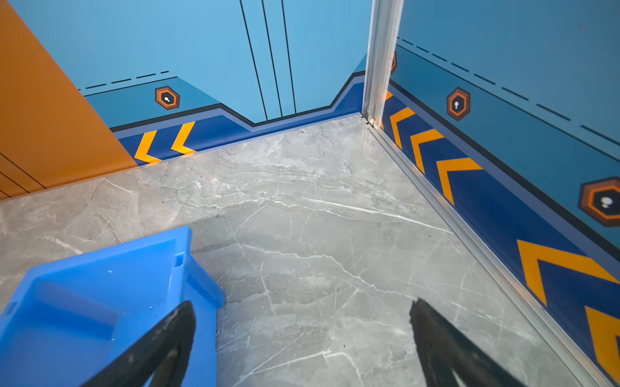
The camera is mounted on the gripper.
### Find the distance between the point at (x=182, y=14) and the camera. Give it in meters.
The z-distance from the camera to the point at (x=182, y=14) is 0.362 meters.

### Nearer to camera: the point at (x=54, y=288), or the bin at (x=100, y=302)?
Of the point at (x=54, y=288) and the bin at (x=100, y=302), the shallower in depth is the point at (x=54, y=288).

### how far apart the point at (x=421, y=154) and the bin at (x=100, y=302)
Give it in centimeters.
distance from the point at (x=421, y=154) to the bin at (x=100, y=302) is roughly 54.5 centimeters

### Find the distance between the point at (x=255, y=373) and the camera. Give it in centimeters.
The point at (x=255, y=373) lies at roughly 22.7 centimeters from the camera.

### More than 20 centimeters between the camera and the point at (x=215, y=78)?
yes

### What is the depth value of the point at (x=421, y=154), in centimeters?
From the viewpoint of this photo, the point at (x=421, y=154) is 44.2 centimeters away.

